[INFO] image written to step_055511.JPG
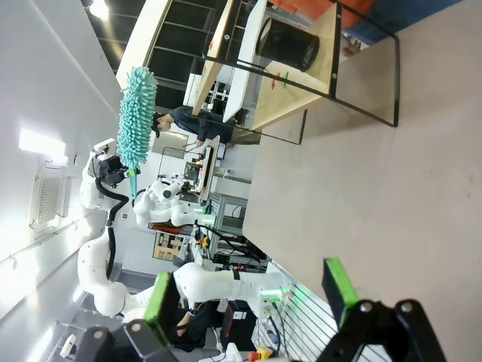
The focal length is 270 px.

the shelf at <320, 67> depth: 0.43 metres.
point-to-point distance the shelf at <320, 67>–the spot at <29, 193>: 2.74 metres.
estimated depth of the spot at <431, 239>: 0.33 metres.
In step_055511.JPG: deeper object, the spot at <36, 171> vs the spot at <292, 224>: The spot at <36, 171>.
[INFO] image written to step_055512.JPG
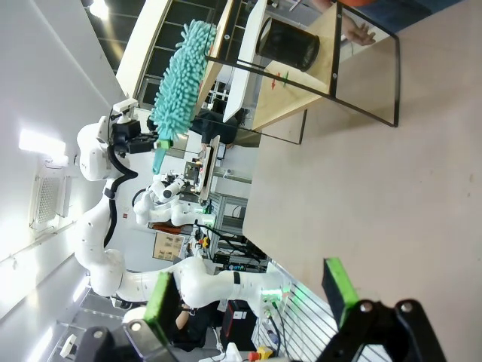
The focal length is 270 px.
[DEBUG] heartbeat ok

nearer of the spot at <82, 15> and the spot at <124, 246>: The spot at <82, 15>.
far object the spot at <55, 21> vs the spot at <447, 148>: The spot at <55, 21>.
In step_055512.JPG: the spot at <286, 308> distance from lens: 0.93 metres.
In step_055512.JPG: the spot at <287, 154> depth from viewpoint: 0.90 metres.
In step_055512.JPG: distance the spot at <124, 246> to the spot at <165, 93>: 5.14 metres.
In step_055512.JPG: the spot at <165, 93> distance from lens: 0.59 metres.
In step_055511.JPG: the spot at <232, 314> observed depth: 1.90 metres.
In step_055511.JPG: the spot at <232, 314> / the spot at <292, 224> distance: 1.43 metres.
